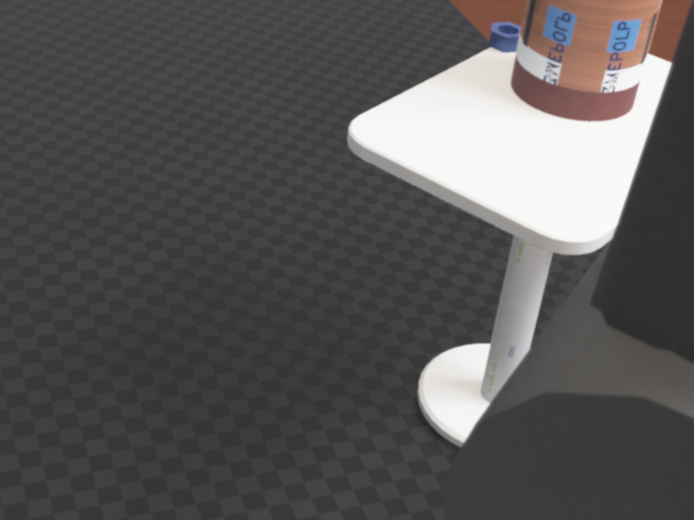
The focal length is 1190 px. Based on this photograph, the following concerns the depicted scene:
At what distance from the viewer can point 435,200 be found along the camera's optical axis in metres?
0.798

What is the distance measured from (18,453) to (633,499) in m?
0.368

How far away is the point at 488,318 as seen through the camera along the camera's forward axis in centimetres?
69.9

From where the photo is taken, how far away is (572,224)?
46.2 cm

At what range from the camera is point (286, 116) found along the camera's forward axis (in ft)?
2.860

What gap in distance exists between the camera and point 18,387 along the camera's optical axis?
0.614 m

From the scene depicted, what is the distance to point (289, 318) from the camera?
0.681 meters

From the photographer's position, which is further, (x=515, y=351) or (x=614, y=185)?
(x=515, y=351)

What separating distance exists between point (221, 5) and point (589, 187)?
60.0 centimetres

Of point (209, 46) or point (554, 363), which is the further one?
point (209, 46)

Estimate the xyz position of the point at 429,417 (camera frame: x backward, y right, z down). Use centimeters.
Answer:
(-61.7, 4.3, 8.1)

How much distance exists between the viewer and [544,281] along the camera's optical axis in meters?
0.583

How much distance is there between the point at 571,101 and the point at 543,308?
0.693 ft

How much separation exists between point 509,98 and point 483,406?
0.171 metres

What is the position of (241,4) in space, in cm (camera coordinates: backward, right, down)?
(-102.3, -9.0, -21.9)

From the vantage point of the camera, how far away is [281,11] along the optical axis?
3.344ft

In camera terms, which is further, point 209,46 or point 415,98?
point 209,46

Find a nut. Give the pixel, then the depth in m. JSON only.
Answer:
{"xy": [504, 37], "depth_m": 0.577}
